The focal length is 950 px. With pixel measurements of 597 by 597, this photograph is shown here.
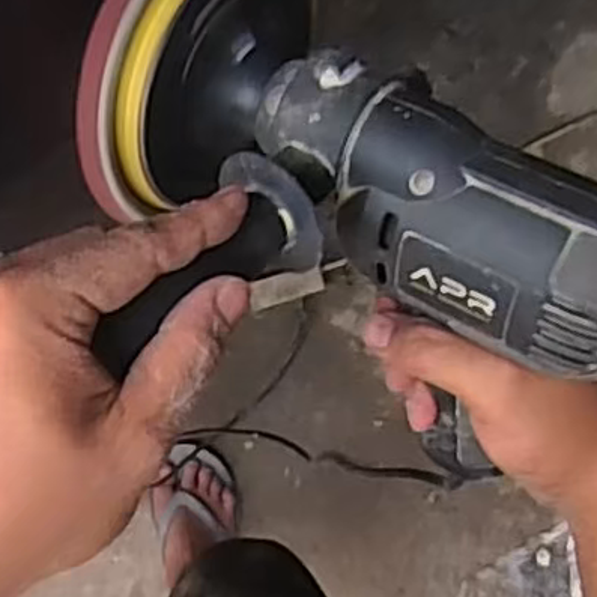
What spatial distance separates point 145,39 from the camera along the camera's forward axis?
353mm

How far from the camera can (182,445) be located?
1.324 m

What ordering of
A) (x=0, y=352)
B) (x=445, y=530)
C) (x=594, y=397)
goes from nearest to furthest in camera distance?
(x=0, y=352) → (x=594, y=397) → (x=445, y=530)

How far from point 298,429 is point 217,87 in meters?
1.055

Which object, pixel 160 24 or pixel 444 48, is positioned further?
pixel 444 48

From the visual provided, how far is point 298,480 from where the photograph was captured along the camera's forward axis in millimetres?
1417

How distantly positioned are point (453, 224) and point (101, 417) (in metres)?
0.147

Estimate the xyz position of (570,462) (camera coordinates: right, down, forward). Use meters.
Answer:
(0.108, 0.066, 0.383)

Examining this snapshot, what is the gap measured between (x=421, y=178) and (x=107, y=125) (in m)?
0.119

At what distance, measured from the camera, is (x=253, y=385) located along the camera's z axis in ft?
4.553

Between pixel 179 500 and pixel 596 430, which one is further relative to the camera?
pixel 179 500

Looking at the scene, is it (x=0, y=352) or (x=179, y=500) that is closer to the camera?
(x=0, y=352)

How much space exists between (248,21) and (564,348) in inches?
6.98

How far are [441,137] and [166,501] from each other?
3.496 ft

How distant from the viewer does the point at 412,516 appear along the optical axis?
1454 mm

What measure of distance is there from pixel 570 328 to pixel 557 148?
122.3 centimetres

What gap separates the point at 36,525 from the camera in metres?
0.272

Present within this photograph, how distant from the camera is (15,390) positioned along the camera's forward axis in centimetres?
26.0

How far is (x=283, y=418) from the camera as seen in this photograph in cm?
139.8

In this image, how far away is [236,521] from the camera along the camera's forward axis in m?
1.400

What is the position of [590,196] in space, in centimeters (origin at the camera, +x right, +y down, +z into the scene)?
(10.0, -3.5, 33.6)

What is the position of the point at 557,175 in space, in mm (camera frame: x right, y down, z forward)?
(91, -43, 343)

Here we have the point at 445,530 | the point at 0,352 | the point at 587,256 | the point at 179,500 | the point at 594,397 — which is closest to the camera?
the point at 0,352
